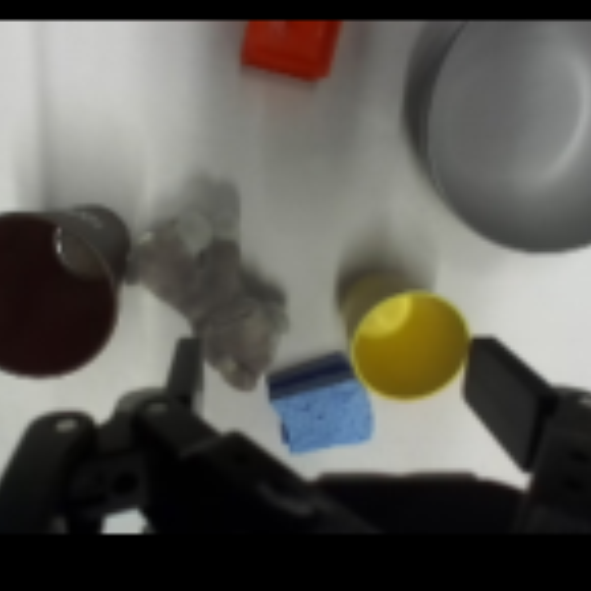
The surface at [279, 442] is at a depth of 44.5 cm.
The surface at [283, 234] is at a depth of 38.3 cm.
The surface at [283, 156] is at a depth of 36.4 cm.
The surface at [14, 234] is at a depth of 29.7 cm.
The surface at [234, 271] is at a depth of 33.4 cm.
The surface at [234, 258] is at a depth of 33.1 cm.
